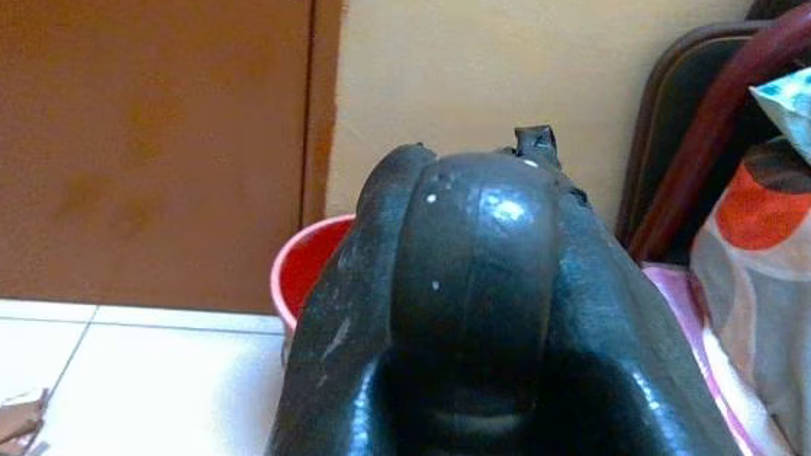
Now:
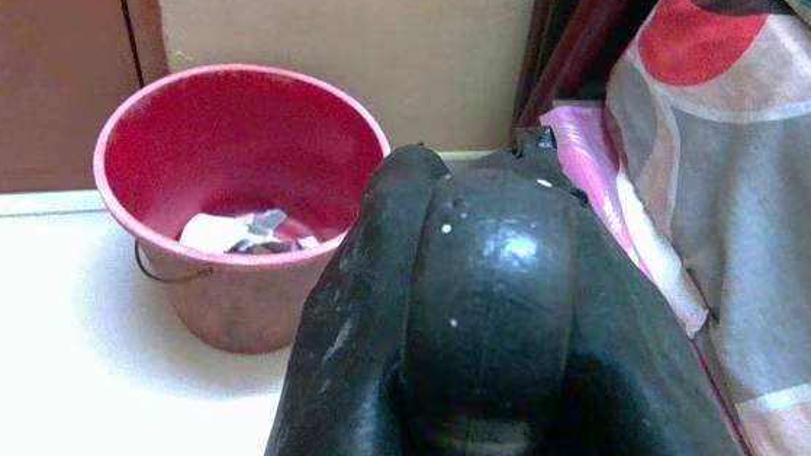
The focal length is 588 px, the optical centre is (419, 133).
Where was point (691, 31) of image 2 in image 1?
[757, 205]
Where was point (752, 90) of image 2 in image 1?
[810, 253]
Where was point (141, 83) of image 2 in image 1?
[301, 225]
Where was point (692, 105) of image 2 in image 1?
[763, 266]
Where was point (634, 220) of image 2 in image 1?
[720, 370]
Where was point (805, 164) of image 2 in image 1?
out of view
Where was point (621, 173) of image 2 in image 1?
[707, 328]
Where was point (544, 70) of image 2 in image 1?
[634, 237]
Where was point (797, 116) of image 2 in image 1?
out of view
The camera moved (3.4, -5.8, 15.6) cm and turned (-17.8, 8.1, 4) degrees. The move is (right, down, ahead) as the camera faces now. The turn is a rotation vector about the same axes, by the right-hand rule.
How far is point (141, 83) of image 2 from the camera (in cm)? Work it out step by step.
Match in image 1: (301, 225)
Lens distortion: small
Corrected for the turn = (301, 225) rotated by (17.8, -8.1, -4) degrees = (212, 52)
Disparity in x = 212 − 141 = 71 px
Pixels from centre = 212 − 419 = -207 px
Depth = (focal length × move right − pixels from centre × move ahead) / disparity = (588 × 3.4 − (-207) × 15.6) / 71 = (1999.2 − (-3229.2)) / 71 = 5228.4 / 71 = 73.6 cm
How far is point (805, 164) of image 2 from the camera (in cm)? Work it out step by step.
Match in image 1: out of view, so can't triangulate
Depth by eye ≈ 42.0 cm
